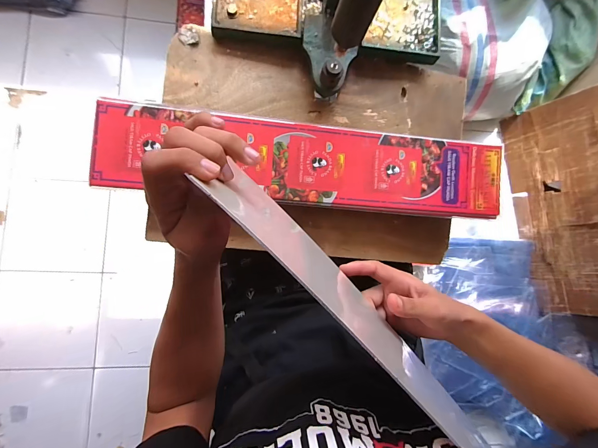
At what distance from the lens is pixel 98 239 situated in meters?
1.100

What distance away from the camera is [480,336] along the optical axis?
36.4 cm

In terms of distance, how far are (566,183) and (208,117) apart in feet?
4.818

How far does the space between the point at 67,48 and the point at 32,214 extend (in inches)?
25.04

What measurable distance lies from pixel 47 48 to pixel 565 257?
2.137m

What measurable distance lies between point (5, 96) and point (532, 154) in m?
2.076

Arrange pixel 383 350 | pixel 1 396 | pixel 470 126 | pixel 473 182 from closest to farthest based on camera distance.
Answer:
pixel 383 350 → pixel 473 182 → pixel 1 396 → pixel 470 126

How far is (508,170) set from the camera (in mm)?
1333

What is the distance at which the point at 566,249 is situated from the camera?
1214 millimetres

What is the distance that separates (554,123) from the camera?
1196mm

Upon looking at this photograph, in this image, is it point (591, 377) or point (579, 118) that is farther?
point (579, 118)

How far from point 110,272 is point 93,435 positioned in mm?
604

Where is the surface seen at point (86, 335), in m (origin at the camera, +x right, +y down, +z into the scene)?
(-0.766, 0.402, 1.095)

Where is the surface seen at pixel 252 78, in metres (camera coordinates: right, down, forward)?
(-0.071, -0.224, 0.467)

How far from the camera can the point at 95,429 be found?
1114mm

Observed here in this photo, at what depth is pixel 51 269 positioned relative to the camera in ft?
3.588

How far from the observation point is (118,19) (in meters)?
1.263

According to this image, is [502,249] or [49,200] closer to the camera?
[49,200]

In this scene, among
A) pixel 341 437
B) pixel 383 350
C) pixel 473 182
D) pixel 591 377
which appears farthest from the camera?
pixel 473 182

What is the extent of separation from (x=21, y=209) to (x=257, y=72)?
1161mm

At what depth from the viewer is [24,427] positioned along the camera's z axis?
1.062 m

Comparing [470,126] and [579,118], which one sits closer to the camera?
[579,118]

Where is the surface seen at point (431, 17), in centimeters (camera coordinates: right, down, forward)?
(21.8, -33.8, 49.7)
